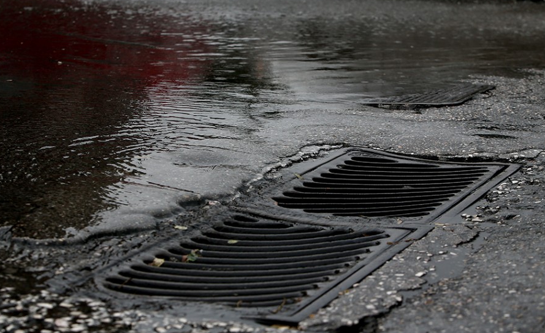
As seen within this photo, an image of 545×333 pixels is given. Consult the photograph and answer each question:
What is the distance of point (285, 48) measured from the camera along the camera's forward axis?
10.1 meters

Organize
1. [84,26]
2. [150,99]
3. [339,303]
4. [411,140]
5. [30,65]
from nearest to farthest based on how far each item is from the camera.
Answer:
[339,303] < [411,140] < [150,99] < [30,65] < [84,26]

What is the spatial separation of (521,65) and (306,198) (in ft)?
18.5

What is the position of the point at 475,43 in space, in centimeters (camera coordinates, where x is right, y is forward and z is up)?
(290, 1101, 175)

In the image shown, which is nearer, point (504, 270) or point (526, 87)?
point (504, 270)

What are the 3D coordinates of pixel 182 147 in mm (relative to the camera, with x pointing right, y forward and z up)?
(-585, 4993, 125)

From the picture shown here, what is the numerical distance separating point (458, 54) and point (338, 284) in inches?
291

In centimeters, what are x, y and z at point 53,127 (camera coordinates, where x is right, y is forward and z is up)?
(-152, 533, 27)

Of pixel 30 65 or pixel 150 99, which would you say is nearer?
pixel 150 99

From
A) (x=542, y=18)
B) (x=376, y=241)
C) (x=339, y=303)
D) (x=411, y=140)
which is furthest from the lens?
(x=542, y=18)

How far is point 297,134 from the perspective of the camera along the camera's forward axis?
5.45 m

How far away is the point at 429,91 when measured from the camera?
23.6 feet

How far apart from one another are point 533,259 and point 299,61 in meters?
6.01

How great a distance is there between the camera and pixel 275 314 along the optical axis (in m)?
2.82

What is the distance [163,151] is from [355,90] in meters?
2.83

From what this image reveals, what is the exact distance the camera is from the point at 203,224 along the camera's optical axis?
3710 mm

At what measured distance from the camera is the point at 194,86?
722cm

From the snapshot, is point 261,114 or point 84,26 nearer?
point 261,114

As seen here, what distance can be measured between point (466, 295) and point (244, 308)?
0.85 metres

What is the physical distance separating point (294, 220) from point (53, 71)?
4563mm

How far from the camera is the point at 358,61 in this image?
30.0ft

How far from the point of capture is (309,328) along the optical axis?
2.71m

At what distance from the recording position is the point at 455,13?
15.5m
